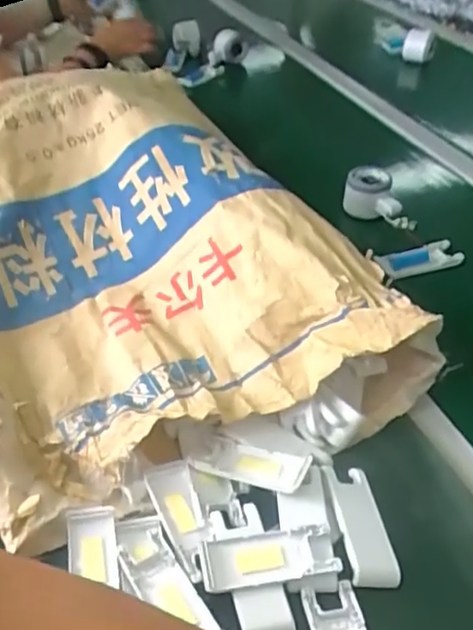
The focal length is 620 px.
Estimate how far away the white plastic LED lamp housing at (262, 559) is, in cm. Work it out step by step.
Opposite edges: (201, 570), (332, 549)
Physical size: about 10.2 cm
Apparent size = sqrt((332 - 201)^2 + (570 - 549)^2) = 133 px
Depth = focal length * physical size / apparent size = 620 * 10.2 / 133 = 47.5 cm
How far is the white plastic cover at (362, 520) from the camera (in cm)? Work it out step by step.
Opposite edges: (349, 468), (382, 588)
Physical size: about 10.2 cm
Apparent size = sqrt((382 - 349)^2 + (588 - 468)^2) = 124 px
Depth = focal length * physical size / apparent size = 620 * 10.2 / 124 = 51.0 cm
